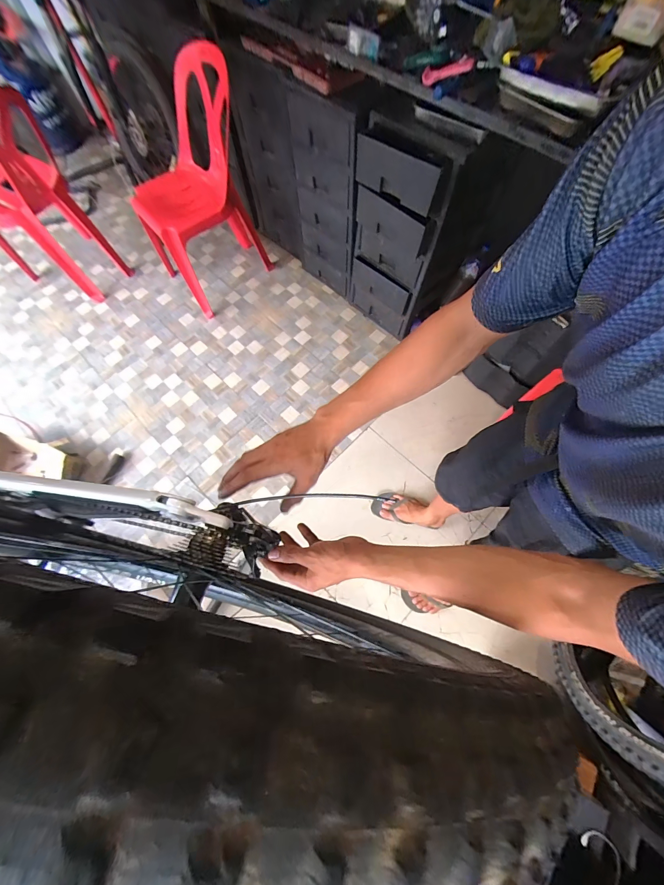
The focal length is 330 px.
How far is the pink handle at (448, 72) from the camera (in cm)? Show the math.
Endpoints: (421, 80), (475, 60)
Real size ≈ 14.4 cm
Size in pixels = √((475 - 421)² + (80 - 60)²) = 58 px
Depth = focal length · real size / size in pixels = 330 · 14.4 / 58 = 81.9 cm
